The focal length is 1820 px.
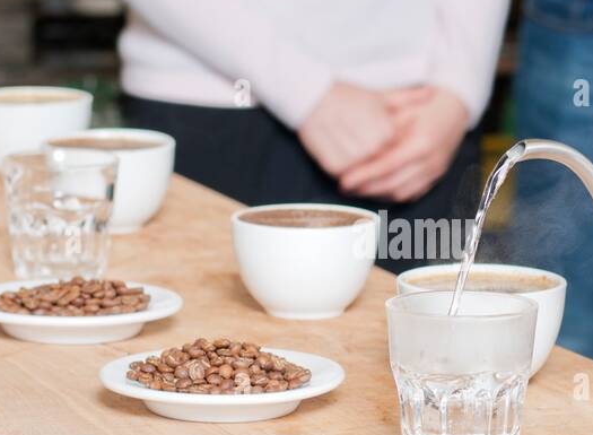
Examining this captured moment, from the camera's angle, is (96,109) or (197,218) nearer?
(197,218)

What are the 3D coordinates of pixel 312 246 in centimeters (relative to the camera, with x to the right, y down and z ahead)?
(1, 2, 148)

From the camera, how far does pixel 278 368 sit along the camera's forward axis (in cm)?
124

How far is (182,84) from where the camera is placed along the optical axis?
88.4 inches

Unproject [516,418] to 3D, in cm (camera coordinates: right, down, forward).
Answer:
(14, 13, 115)

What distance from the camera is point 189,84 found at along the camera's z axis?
88.1 inches

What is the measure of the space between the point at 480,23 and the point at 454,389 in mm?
1229

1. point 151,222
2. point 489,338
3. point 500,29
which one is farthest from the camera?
point 500,29

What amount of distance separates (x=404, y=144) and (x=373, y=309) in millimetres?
661

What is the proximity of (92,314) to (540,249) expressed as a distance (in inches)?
54.5

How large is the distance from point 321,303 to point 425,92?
0.78m

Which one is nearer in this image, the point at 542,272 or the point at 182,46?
the point at 542,272

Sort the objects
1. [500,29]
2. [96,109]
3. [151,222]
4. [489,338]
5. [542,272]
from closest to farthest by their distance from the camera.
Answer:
[489,338]
[542,272]
[151,222]
[500,29]
[96,109]

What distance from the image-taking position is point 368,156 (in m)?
2.18

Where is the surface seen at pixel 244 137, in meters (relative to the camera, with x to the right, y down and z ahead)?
(-0.06, -0.10, 2.24)

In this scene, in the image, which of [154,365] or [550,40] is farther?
[550,40]

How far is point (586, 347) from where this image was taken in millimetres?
2641

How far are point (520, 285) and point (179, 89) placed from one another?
0.97 metres

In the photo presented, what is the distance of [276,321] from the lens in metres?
1.52

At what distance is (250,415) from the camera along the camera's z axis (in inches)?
48.4

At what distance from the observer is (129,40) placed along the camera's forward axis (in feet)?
7.61

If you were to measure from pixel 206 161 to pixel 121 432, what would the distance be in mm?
1097

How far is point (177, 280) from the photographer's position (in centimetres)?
166
